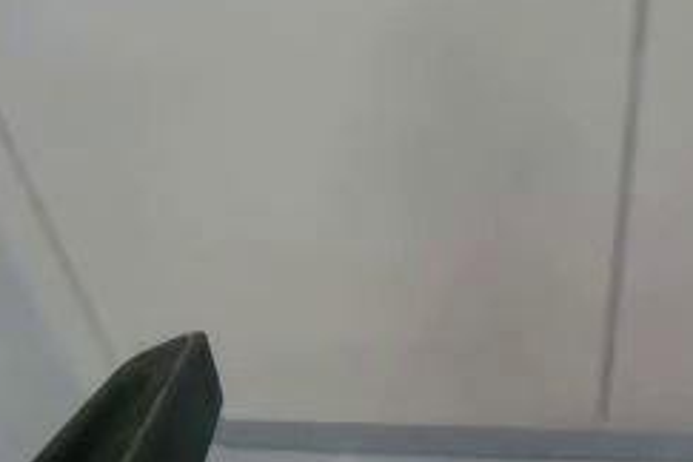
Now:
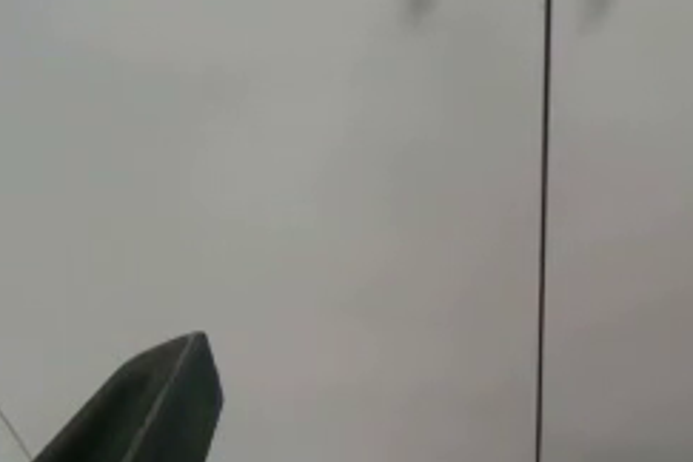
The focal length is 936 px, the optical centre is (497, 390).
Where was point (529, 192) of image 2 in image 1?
[616, 113]
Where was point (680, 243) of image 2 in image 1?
out of view
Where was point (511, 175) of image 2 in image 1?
[602, 96]
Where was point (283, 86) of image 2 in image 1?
[402, 12]
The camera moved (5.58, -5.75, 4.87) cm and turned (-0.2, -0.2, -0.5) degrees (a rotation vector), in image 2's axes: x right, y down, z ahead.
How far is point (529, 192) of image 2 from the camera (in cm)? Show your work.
In image 1: (616, 113)
Lens distortion: small
Corrected for the turn = (616, 113) rotated by (0.2, 0.2, 0.5) degrees = (622, 110)
Disparity in x = 622 − 529 = 93 px
Pixels from centre = 622 − 497 = 125 px
Depth = (focal length × move right − pixels from centre × move ahead) / disparity = (936 × 5.58 − 125 × 4.87) / 93 = (5222.88 − 608.75) / 93 = 4614.13 / 93 = 49.6 cm
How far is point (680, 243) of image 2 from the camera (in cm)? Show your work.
In image 1: out of view, so can't triangulate
Estimated depth ≈ 51.4 cm
